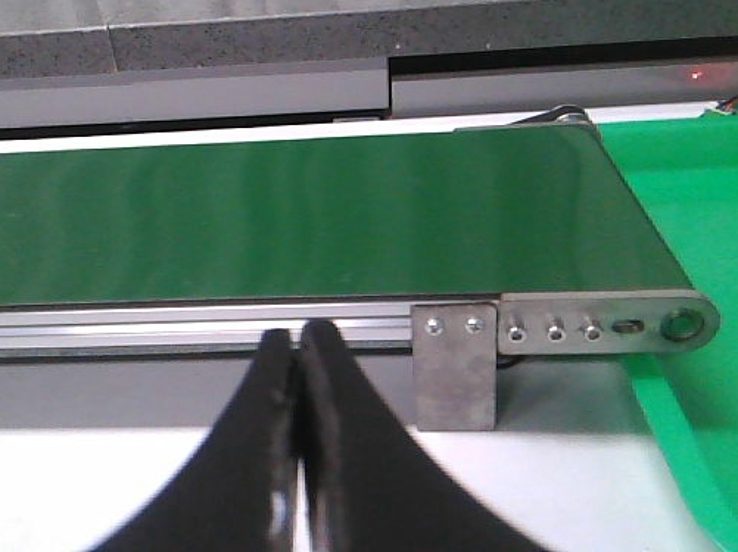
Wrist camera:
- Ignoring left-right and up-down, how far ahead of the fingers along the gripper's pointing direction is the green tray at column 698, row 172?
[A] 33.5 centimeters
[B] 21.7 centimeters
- [A] 33.5 centimeters
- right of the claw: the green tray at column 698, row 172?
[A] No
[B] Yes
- [B] Yes
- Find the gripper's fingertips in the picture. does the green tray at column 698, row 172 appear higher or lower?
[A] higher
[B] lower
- [A] higher
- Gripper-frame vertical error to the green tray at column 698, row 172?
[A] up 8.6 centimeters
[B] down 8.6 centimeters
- [B] down 8.6 centimeters
